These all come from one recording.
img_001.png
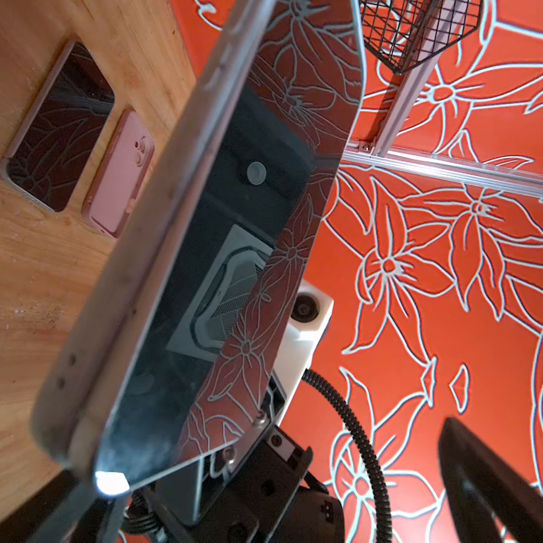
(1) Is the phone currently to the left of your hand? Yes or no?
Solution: yes
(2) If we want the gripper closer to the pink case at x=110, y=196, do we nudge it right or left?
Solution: left
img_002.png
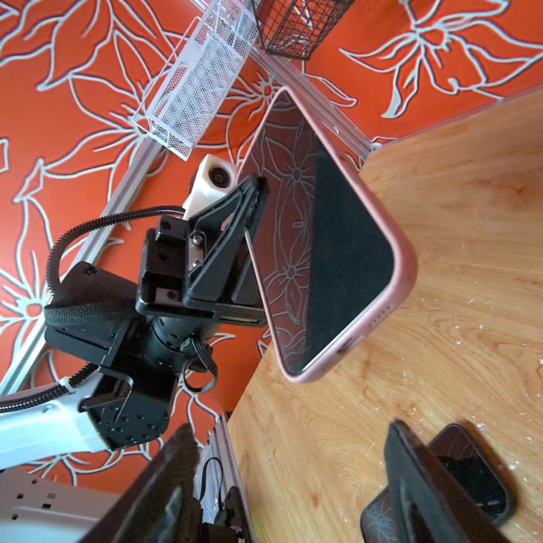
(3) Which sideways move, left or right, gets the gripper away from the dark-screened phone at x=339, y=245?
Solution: left
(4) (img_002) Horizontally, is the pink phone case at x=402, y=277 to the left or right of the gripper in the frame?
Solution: right
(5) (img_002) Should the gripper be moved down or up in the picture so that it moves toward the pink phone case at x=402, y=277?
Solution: up
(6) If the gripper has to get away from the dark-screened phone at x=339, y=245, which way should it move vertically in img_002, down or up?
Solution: down
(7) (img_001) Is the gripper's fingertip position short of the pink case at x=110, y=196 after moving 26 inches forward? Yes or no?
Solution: no
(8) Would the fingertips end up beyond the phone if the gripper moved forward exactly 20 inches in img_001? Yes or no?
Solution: yes
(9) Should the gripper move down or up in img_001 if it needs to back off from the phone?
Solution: down
